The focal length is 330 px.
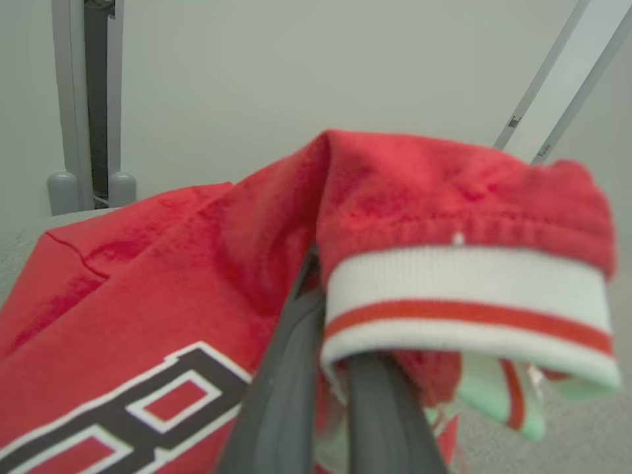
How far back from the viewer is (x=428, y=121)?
813 mm

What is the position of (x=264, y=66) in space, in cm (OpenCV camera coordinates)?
(-8.6, -28.3, 53.7)

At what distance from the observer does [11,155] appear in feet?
1.48

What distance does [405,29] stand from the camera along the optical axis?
2.014ft

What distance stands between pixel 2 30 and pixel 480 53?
88.0cm

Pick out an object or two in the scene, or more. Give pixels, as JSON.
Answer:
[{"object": "jersey", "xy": [112, 316]}, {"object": "striped-trim garment", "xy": [462, 276]}]

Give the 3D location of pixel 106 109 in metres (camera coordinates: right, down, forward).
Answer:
(-0.304, -0.185, 0.475)

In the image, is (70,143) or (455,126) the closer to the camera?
(70,143)

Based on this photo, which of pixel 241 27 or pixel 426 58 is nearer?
pixel 241 27

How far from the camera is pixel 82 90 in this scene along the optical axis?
448 millimetres

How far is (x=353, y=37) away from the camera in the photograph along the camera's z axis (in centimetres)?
57.7

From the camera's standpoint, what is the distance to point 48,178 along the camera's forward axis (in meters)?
0.49

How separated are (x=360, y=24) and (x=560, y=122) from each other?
0.75m

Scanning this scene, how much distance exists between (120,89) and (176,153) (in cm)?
12.5

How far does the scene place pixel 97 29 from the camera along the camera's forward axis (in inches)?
16.24

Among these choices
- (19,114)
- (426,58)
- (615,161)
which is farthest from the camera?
(615,161)

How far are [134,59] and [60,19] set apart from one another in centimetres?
8.8

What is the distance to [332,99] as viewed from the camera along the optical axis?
0.64 m
